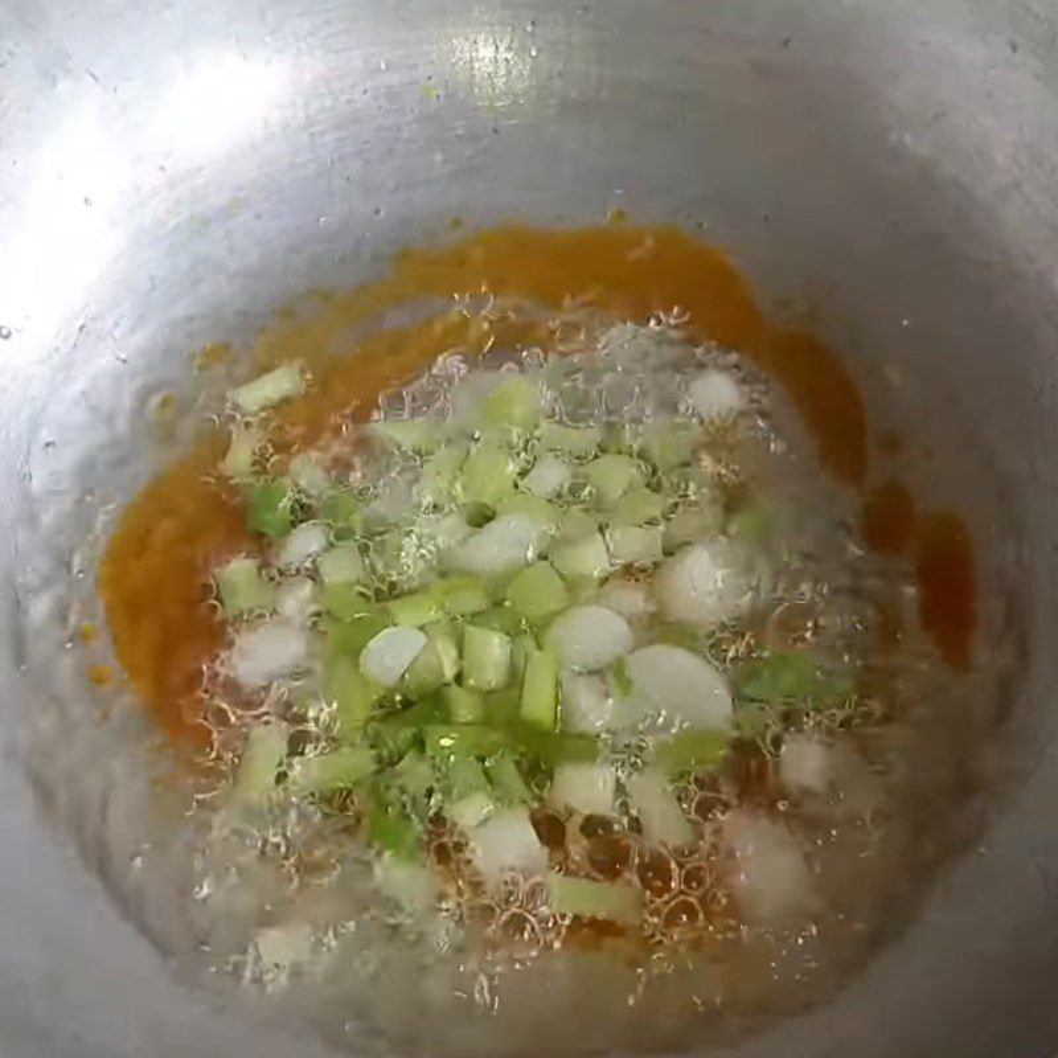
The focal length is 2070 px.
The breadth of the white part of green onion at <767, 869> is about 0.01 metres.
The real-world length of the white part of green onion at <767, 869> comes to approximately 0.02 metres.
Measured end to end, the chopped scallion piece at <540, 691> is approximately 0.01 metres.
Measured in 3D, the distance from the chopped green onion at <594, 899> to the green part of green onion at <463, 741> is 0.03 metres.
